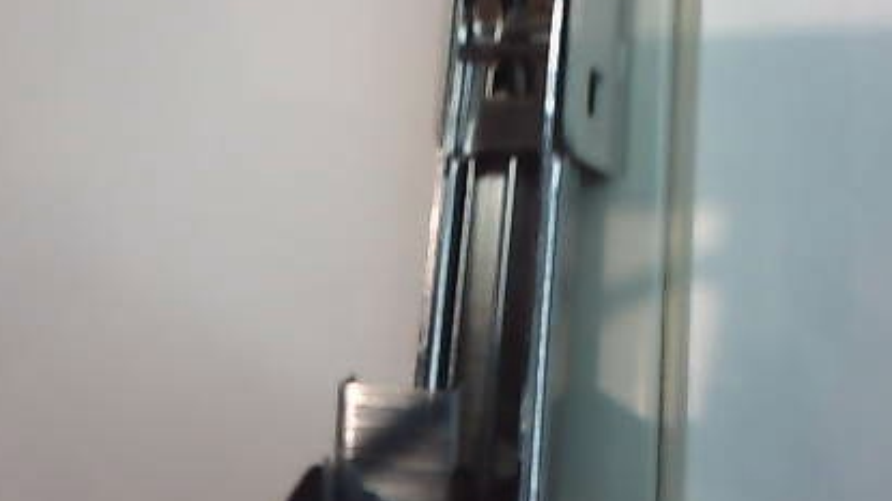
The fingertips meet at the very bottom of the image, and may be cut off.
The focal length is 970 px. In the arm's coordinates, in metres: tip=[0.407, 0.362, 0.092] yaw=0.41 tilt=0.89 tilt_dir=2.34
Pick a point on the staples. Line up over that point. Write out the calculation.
Staples: at (396, 428)
Going straight down, the gripper lands at: (387, 495)
Offset right in the image ≈ 0.002 m
Offset up in the image ≈ 0.007 m
Image right, in the arm's axes = (cos(yaw), sin(yaw)) = (cos(0.41), sin(0.41)) = (0.917, 0.399)
Image up, in the arm's axes = (-sin(yaw), cos(yaw)) = (-0.399, 0.917)
Move = offset right × image right + offset up × image up = 0.002 × (0.917, 0.399) + 0.007 × (-0.399, 0.917) = (-0.001, 0.007) m
New position = tip + move = (0.407, 0.362) + (-0.001, 0.007) = (0.406, 0.369) m
Distance to move = √((-0.001)² + 0.007²) = 0.007 m
Lined up already (within 0.02 m)? 0.007 < 0.02, so yes
